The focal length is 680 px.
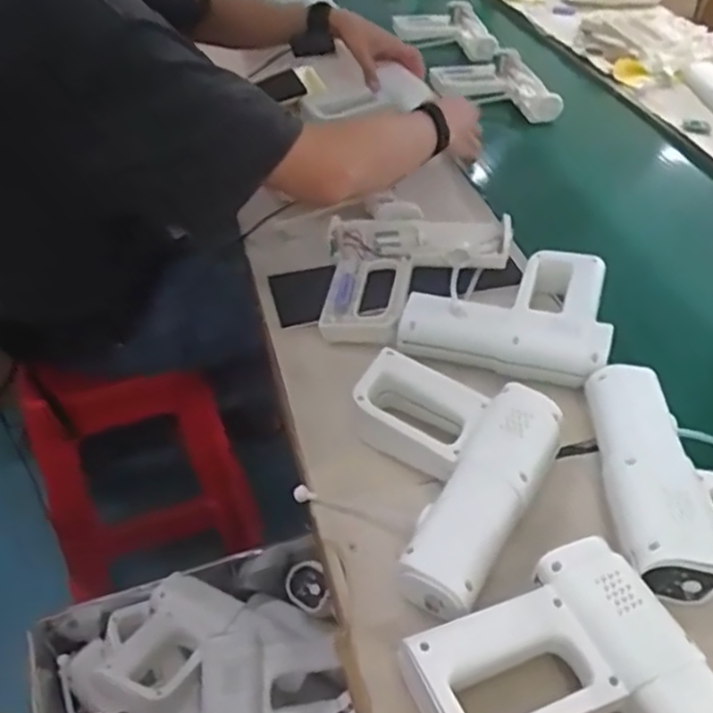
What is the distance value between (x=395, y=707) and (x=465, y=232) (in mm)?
536

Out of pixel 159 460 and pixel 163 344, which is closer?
pixel 163 344

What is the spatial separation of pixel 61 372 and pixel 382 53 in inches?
29.63

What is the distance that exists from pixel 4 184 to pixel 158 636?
23.91 inches

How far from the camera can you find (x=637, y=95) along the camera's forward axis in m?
1.274

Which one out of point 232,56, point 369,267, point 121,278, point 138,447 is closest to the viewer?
point 369,267

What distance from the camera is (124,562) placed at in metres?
1.309

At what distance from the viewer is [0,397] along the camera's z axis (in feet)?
3.281

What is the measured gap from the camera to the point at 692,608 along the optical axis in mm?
517

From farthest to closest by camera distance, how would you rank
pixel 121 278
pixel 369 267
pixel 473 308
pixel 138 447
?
pixel 138 447 → pixel 121 278 → pixel 369 267 → pixel 473 308

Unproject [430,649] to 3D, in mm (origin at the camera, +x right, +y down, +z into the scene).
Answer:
(49, 195, 452)

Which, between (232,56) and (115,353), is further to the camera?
(232,56)

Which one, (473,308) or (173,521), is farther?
(173,521)

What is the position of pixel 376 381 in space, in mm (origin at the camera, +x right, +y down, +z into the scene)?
(19, 25, 653)

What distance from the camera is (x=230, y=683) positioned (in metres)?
0.757

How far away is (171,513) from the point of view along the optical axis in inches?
50.01

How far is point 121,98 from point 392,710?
62.6cm

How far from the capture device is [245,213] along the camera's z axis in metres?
0.804

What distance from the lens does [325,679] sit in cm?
80.5

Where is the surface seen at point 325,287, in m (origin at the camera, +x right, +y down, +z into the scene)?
(-0.036, -0.081, 0.788)

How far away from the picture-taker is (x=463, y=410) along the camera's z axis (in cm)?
65.2

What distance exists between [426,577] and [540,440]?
0.157 metres

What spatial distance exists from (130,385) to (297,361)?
1.436 feet
